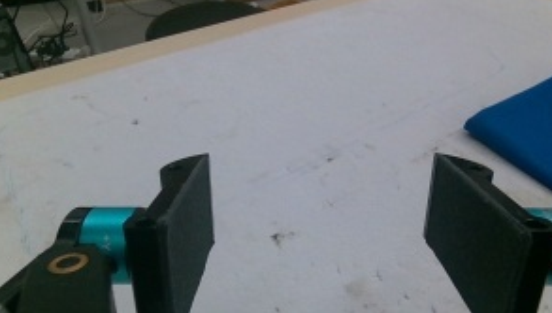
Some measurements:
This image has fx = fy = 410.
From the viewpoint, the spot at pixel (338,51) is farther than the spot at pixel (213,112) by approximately 8 cm.
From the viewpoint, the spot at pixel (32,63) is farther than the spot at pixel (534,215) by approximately 141 cm.
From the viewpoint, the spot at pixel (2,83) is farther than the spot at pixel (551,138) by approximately 8 cm.
